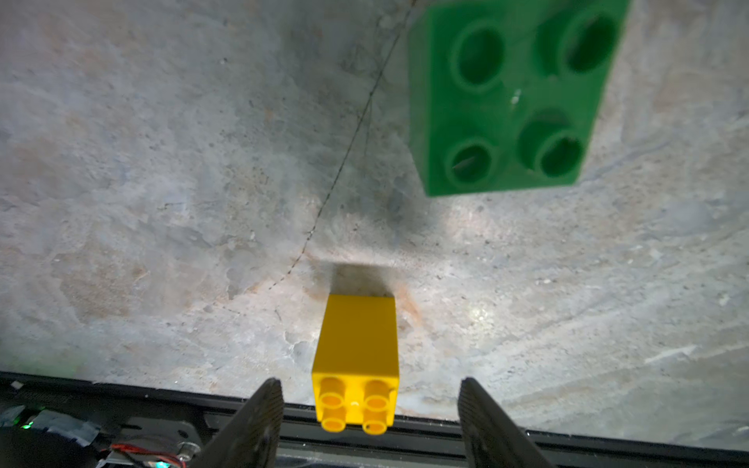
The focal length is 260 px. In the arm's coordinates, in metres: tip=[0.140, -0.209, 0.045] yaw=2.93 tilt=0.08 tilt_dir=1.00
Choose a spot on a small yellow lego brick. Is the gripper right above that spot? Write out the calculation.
Small yellow lego brick: at (357, 344)
Going straight down, the gripper lands at: (370, 387)
Offset right in the image ≈ -0.006 m
Offset up in the image ≈ 0.007 m
Image right, in the arm's axes = (cos(yaw), sin(yaw)) = (cos(2.93), sin(2.93)) = (-0.978, 0.210)
Image up, in the arm's axes = (-sin(yaw), cos(yaw)) = (-0.210, -0.978)
Move = offset right · image right + offset up · image up = -0.006 · (-0.978, 0.210) + 0.007 · (-0.210, -0.978) = (0.004, -0.008) m
Target = tip + move = (0.140, -0.209) + (0.004, -0.008) = (0.144, -0.217) m
Length of the move = √(0.004² + (-0.008)²) = 0.009 m
Lined up (within 0.02 m)? 0.009 < 0.02, so yes
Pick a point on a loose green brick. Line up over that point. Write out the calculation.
Loose green brick: at (502, 93)
Going straight down, the gripper lands at: (370, 387)
Offset right in the image ≈ 0.024 m
Offset up in the image ≈ 0.089 m
Image right, in the arm's axes = (cos(yaw), sin(yaw)) = (cos(2.93), sin(2.93)) = (-0.978, 0.210)
Image up, in the arm's axes = (-sin(yaw), cos(yaw)) = (-0.210, -0.978)
Move = offset right · image right + offset up · image up = 0.024 · (-0.978, 0.210) + 0.089 · (-0.210, -0.978) = (-0.042, -0.082) m
Target = tip + move = (0.140, -0.209) + (-0.042, -0.082) = (0.098, -0.291) m
Length of the move = √((-0.042)² + (-0.082)²) = 0.092 m
Lined up before the move (within 0.02 m)? 0.092 ≥ 0.02, so no
